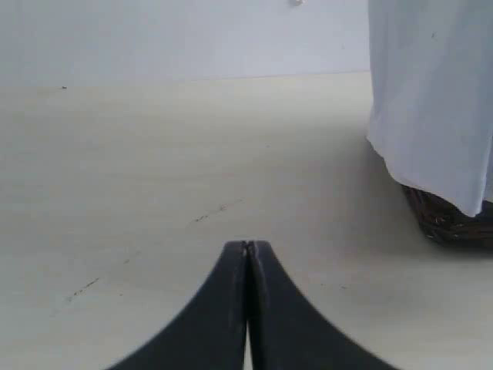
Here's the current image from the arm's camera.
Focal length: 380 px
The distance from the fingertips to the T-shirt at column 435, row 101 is 21 centimetres.
